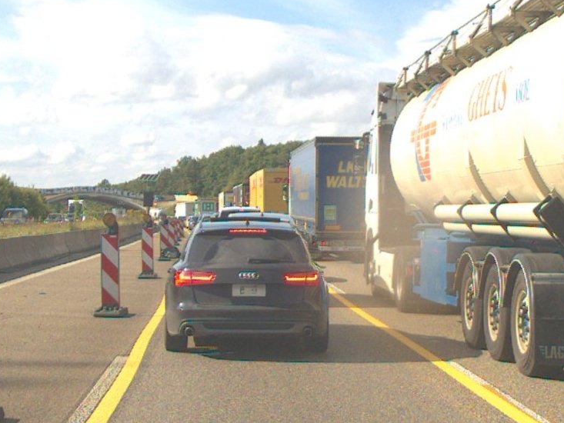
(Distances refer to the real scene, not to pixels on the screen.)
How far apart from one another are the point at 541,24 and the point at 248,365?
4484mm

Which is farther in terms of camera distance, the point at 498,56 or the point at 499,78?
the point at 498,56

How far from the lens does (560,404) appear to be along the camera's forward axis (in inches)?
403

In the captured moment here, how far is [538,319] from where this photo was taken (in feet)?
38.9

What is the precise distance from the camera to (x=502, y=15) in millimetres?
13719

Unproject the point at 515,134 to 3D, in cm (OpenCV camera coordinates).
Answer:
(236, -75, 1263)

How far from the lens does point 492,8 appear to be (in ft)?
45.6

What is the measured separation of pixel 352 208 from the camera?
135 ft

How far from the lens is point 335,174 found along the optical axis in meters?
41.2

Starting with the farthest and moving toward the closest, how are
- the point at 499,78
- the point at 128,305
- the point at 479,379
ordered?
1. the point at 128,305
2. the point at 499,78
3. the point at 479,379

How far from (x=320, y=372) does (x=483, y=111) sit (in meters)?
3.49

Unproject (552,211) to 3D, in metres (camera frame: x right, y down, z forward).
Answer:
(2.47, 0.00, 11.42)

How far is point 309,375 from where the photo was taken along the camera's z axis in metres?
11.9

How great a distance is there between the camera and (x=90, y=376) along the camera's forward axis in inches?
464

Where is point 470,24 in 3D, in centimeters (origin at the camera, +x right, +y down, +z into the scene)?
(231, -219, 1527)

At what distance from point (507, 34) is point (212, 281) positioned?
440 cm

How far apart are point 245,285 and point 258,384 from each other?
6.71 feet

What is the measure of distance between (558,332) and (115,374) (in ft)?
13.7

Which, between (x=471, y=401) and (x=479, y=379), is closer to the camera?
(x=471, y=401)

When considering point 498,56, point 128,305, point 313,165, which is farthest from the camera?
point 313,165

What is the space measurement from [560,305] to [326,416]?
9.98 ft

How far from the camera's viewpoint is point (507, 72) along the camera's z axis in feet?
42.5

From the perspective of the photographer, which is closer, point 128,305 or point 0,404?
point 0,404
